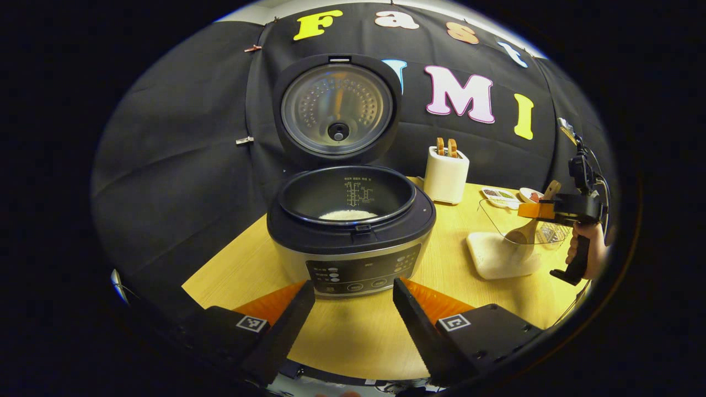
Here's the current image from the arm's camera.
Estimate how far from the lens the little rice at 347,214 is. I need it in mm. 385 millimeters
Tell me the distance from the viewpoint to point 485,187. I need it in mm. 618 millimeters
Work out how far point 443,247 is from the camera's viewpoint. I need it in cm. 34.3 centimeters
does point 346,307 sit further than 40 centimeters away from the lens no
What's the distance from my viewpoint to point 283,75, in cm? 20.4 centimeters
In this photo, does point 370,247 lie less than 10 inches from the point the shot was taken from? yes
